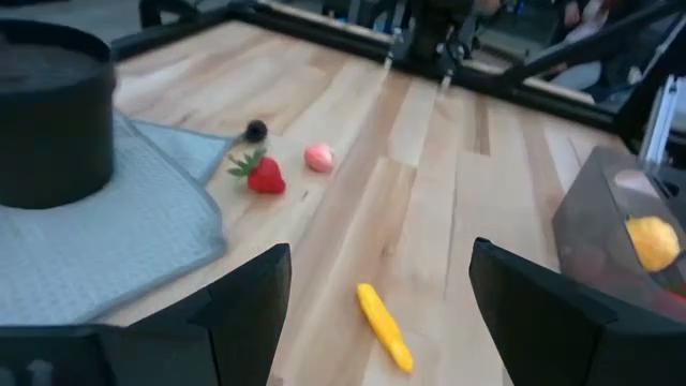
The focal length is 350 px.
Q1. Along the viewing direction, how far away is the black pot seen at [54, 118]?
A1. Roughly 21.5cm from the viewpoint.

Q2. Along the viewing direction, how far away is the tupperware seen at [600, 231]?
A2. Roughly 27.9cm from the viewpoint.

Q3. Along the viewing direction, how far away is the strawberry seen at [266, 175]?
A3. Roughly 30.8cm from the viewpoint.

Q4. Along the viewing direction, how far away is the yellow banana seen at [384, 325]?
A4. Roughly 23.4cm from the viewpoint.

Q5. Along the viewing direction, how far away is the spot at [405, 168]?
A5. Roughly 39.9cm from the viewpoint.

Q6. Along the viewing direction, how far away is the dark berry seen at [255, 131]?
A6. Roughly 37.2cm from the viewpoint.

